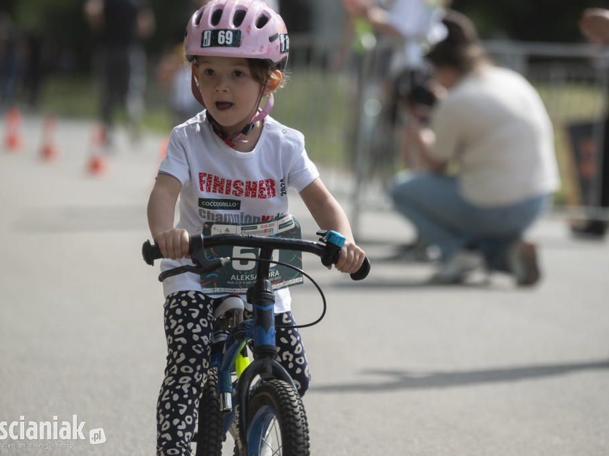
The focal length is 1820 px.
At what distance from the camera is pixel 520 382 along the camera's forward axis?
9.40 meters

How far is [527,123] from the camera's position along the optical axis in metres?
13.5

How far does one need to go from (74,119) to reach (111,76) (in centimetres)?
1960

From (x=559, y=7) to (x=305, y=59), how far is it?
5564 centimetres

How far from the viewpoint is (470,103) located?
13.5m

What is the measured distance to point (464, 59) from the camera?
547 inches

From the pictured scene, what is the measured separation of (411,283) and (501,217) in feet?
2.85

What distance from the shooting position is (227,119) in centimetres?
577

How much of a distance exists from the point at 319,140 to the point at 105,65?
37.0 feet

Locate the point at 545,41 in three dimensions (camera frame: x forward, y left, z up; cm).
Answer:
(7412, -979, 762)

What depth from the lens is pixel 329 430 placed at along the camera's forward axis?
25.4 ft

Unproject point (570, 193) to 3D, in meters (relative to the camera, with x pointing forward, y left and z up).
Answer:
(19.17, -2.80, 0.37)

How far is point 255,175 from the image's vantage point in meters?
5.86

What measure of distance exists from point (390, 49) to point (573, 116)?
3.76m

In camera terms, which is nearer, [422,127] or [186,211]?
[186,211]

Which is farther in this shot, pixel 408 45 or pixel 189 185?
pixel 408 45

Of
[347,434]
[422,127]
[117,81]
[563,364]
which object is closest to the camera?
[347,434]

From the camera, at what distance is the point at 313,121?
61.2 feet

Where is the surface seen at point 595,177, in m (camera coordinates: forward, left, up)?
(18.36, -2.94, 0.51)

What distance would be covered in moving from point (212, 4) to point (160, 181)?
63cm

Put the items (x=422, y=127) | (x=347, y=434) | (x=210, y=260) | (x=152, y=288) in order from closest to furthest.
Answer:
(x=210, y=260)
(x=347, y=434)
(x=152, y=288)
(x=422, y=127)

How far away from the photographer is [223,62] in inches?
225

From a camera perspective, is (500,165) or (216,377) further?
(500,165)
